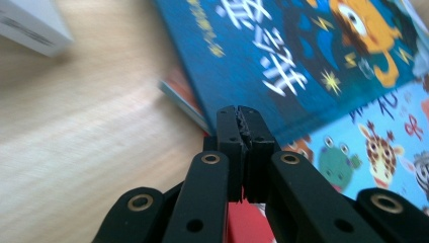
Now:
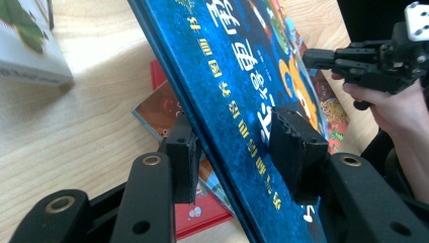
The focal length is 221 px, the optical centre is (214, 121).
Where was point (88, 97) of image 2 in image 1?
[97, 74]
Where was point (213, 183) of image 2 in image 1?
hidden
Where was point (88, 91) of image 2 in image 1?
[97, 66]
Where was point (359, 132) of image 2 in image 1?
out of view
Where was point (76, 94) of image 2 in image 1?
[80, 70]
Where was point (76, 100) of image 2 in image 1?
[80, 78]
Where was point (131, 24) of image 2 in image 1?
out of view
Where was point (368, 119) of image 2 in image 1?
out of view
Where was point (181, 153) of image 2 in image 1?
on the gripper
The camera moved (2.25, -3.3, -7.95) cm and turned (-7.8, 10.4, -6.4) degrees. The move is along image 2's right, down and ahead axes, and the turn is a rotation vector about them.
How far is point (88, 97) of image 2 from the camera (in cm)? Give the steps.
Same point in image 1: (97, 74)
Lens distortion: small
With the camera's turn undone = (97, 74) rotated by (7.8, -10.4, 6.4) degrees = (41, 15)
Disparity in y = 15 − 97 = -82 px
Pixels from centre = 15 − 121 = -106 px
Depth = (focal length × move down − pixels from centre × move ahead) ÷ disparity = (221 × (-3.3) − (-106) × (-7.95)) ÷ (-82) = (-729.3 − 842.7) ÷ (-82) = -1572 ÷ (-82) = 19.2 cm
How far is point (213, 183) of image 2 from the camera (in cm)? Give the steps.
Same point in image 1: hidden, so can't triangulate
Depth ≈ 22.3 cm
